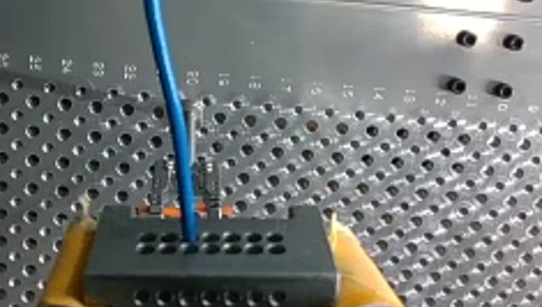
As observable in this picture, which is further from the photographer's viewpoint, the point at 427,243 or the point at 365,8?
the point at 427,243

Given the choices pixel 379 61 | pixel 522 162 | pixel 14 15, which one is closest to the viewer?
pixel 14 15

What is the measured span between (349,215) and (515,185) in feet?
0.365

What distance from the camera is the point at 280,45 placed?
0.437m

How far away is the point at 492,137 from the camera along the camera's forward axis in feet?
1.548

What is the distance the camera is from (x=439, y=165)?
18.65 inches

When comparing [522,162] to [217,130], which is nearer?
[217,130]

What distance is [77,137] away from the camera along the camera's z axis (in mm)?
441

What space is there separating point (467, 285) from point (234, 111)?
0.679 ft

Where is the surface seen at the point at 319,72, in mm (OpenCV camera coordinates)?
(30, -51, 445)

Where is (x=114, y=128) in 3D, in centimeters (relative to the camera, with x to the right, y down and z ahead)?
(-10.1, -1.6, 44.2)

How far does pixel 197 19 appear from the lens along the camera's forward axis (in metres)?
0.426

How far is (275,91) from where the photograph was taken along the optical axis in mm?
446

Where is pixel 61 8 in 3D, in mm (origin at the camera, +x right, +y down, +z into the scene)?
(-128, -89, 415)

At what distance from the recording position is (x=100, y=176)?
0.450m

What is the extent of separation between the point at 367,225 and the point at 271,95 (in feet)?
0.372

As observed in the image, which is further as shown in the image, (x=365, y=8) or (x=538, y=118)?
(x=538, y=118)

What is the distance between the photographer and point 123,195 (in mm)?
460

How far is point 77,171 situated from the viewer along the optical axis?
448mm

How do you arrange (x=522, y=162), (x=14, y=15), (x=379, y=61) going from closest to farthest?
1. (x=14, y=15)
2. (x=379, y=61)
3. (x=522, y=162)

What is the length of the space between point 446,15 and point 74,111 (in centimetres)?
24.0

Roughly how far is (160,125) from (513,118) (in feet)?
0.749
